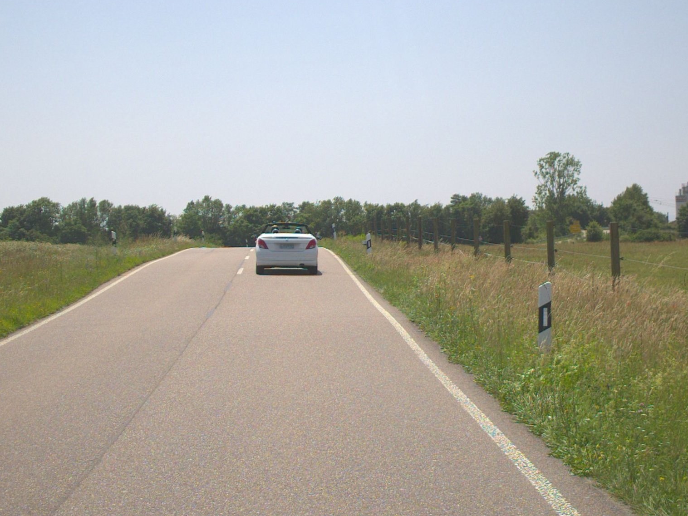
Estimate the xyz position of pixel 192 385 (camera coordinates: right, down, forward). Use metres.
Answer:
(-1.44, 1.20, 14.73)

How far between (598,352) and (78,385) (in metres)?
5.24

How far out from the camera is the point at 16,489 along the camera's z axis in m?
9.12

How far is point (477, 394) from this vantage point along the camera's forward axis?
553 inches

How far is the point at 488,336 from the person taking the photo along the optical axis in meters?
18.1

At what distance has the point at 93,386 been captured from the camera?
49.1 feet

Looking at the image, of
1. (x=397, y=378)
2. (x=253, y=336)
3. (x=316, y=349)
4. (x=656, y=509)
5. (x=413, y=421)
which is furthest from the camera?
(x=253, y=336)

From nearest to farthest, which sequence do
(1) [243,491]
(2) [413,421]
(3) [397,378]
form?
(1) [243,491], (2) [413,421], (3) [397,378]

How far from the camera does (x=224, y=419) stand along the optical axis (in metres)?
12.2

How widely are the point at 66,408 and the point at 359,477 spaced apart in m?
4.61

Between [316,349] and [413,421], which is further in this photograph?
[316,349]

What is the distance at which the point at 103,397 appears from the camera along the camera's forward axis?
13934 millimetres

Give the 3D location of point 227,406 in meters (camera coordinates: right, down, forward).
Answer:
(-0.98, 1.24, 13.03)

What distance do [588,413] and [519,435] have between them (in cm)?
52

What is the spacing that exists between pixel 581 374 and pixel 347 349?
6.23 metres

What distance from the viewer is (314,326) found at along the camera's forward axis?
22250mm

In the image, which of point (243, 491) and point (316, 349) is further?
point (316, 349)

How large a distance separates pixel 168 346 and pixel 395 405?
6428 millimetres

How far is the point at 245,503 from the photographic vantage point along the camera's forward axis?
851 cm

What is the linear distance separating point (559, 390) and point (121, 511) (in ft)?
16.6

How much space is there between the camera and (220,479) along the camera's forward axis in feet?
30.4

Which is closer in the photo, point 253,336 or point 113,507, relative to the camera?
point 113,507

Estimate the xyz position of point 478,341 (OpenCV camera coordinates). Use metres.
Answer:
(1.57, 0.97, 18.20)
